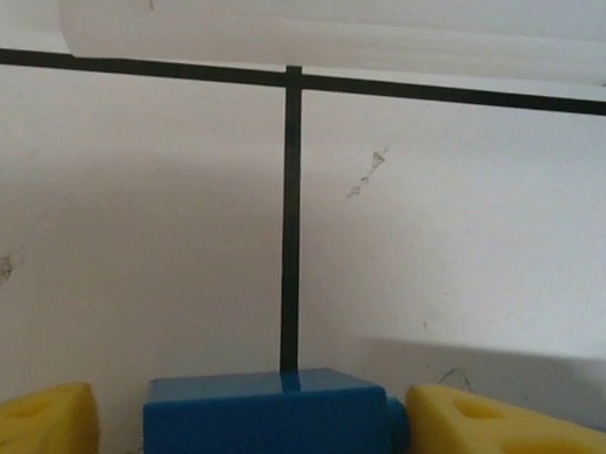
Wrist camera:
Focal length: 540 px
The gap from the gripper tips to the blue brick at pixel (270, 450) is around 0.014 metres.
